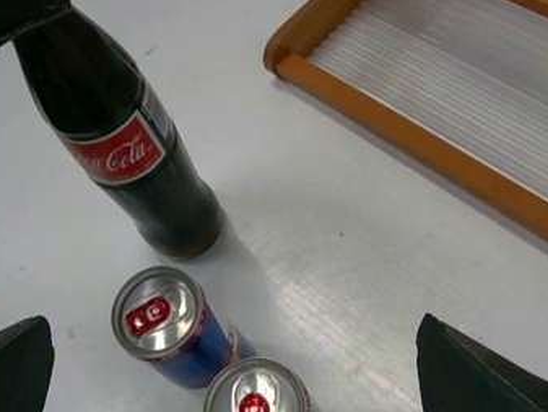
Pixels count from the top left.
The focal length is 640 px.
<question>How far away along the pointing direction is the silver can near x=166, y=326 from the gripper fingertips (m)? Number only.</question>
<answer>0.103</answer>
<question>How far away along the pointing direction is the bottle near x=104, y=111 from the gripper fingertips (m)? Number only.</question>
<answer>0.204</answer>
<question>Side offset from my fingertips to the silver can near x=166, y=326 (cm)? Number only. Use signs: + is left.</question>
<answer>+4.1</answer>
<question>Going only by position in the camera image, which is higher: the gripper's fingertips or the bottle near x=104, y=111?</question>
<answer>the bottle near x=104, y=111</answer>
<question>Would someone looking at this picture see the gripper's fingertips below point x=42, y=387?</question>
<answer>no</answer>
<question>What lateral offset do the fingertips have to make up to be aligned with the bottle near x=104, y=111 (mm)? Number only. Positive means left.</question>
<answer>+79</answer>
